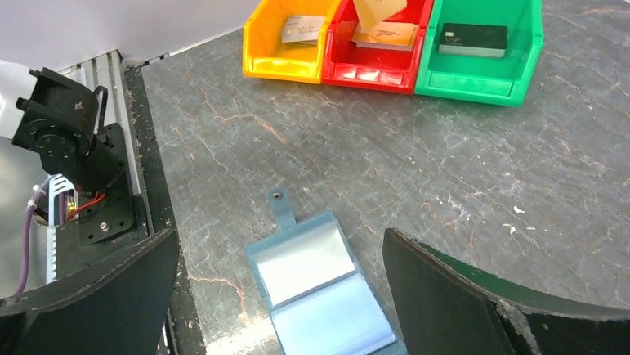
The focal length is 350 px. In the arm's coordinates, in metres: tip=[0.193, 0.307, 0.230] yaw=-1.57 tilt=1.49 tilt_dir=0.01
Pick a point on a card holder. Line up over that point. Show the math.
Card holder: pixel (339, 340)
Where the gripper would land: (316, 342)
Gap right in the picture ≈ 0.020 m
Gap up in the picture ≈ 0.001 m
Picture right, in the arm's axes = (cos(yaw), sin(yaw)) = (cos(-1.57), sin(-1.57)) = (0.001, -1.000)
Picture up, in the arm's axes = (-sin(yaw), cos(yaw)) = (1.000, 0.001)
Move = gap right × picture right + gap up × picture up = 0.020 × (0.001, -1.000) + 0.001 × (1.000, 0.001) = (0.001, -0.020) m
New position = tip + move = (0.193, 0.307) + (0.001, -0.020) = (0.194, 0.287) m
Distance to move = √(0.001² + (-0.020)²) = 0.02002 m
Lined up before moving (within 0.02 m)? 0.02002 ≥ 0.02, so no
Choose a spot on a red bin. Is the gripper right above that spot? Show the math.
Red bin: pixel (358, 67)
Where the gripper would land: (316, 342)
Gap right in the picture ≈ 0.075 m
Gap up in the picture ≈ 0.325 m
Picture right, in the arm's axes = (cos(yaw), sin(yaw)) = (cos(-1.57), sin(-1.57)) = (0.001, -1.000)
Picture up, in the arm's axes = (-sin(yaw), cos(yaw)) = (1.000, 0.001)
Move = gap right × picture right + gap up × picture up = 0.075 × (0.001, -1.000) + 0.325 × (1.000, 0.001) = (0.325, -0.075) m
New position = tip + move = (0.193, 0.307) + (0.325, -0.075) = (0.518, 0.232) m
Distance to move = √(0.325² + (-0.075)²) = 0.334 m
Lined up (within 0.02 m)? 0.334 ≥ 0.02, so no
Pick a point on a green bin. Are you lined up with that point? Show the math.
Green bin: pixel (480, 79)
Where the gripper would land: (316, 342)
Gap right in the picture ≈ 0.211 m
Gap up in the picture ≈ 0.274 m
Picture right, in the arm's axes = (cos(yaw), sin(yaw)) = (cos(-1.57), sin(-1.57)) = (0.001, -1.000)
Picture up, in the arm's axes = (-sin(yaw), cos(yaw)) = (1.000, 0.001)
Move = gap right × picture right + gap up × picture up = 0.211 × (0.001, -1.000) + 0.274 × (1.000, 0.001) = (0.274, -0.211) m
New position = tip + move = (0.193, 0.307) + (0.274, -0.211) = (0.467, 0.096) m
Distance to move = √(0.274² + (-0.211)²) = 0.346 m
Lined up (within 0.02 m)? 0.346 ≥ 0.02, so no
